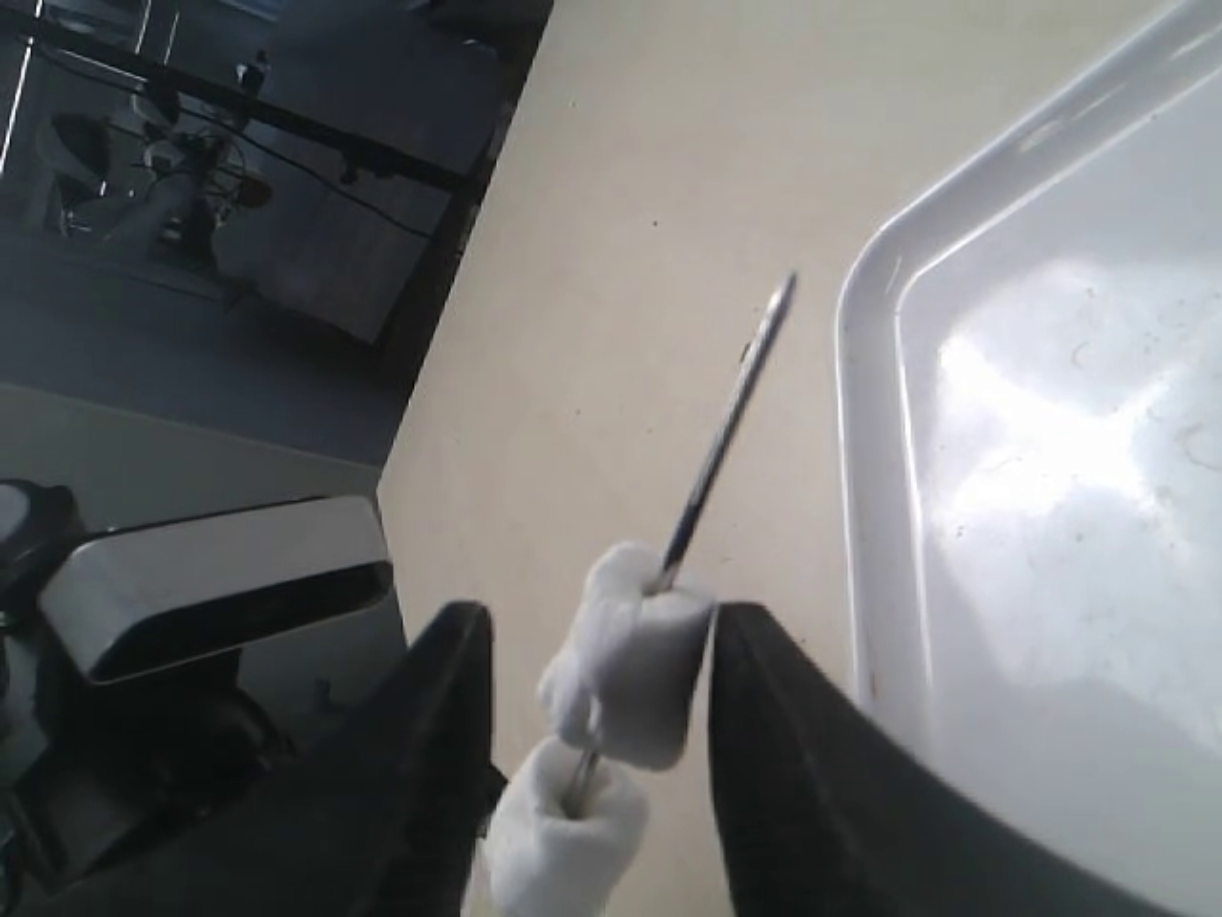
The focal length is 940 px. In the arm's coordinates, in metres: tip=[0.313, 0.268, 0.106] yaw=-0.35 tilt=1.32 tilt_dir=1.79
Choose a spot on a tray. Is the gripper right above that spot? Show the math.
Tray: at (1028, 323)
Spot straight below the gripper: (673, 680)
Offset right in the picture ≈ -0.006 m (as if seen from straight overhead; perspective puts the point's pixel right of the landing spot)
Offset up in the picture ≈ 0.106 m
Picture right, in the arm's axes = (cos(yaw), sin(yaw)) = (cos(-0.35), sin(-0.35)) = (0.939, -0.343)
Picture up, in the arm's axes = (-sin(yaw), cos(yaw)) = (0.343, 0.939)
Move = offset right × picture right + offset up × picture up = -0.006 × (0.939, -0.343) + 0.106 × (0.343, 0.939) = (0.031, 0.102) m
Goal = tip + move = (0.313, 0.268) + (0.031, 0.102) = (0.344, 0.370) m
Length of the move = √(0.031² + 0.102²) = 0.107 m
Lined up (within 0.02 m)? 0.107 ≥ 0.02, so no
